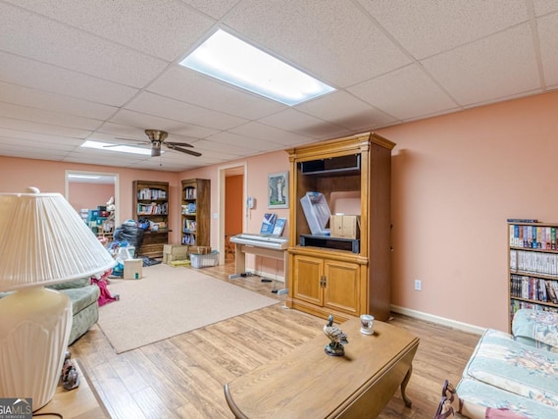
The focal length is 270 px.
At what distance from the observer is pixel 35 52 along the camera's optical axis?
6.09 ft

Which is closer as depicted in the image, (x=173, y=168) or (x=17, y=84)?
(x=17, y=84)

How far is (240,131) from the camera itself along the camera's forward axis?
12.3ft

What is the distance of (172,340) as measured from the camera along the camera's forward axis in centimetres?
277

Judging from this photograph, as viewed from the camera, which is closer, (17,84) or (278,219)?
(17,84)

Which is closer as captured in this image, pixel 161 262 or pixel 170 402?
pixel 170 402

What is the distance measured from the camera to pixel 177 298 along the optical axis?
3971mm

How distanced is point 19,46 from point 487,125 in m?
3.93

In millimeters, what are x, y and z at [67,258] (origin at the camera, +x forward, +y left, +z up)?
(911, 694, -161)

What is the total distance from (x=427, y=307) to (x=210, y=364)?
2481mm

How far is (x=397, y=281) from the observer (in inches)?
135

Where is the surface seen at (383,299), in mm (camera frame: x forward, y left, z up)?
(3210, -1239, -1062)

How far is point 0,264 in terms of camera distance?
0.83m

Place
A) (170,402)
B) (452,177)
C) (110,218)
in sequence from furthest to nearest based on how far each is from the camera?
(110,218), (452,177), (170,402)

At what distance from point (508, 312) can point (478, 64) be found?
2.20 m

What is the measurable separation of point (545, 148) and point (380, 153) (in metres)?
1.44

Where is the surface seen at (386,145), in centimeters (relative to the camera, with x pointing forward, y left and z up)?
(324, -128, 76)

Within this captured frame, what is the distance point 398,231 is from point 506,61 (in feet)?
6.59

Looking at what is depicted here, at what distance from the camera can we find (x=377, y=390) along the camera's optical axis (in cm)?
146

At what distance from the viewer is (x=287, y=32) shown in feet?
5.47

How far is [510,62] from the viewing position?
1.95 metres

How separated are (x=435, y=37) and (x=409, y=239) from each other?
2279 mm

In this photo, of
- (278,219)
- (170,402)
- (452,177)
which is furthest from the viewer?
(278,219)
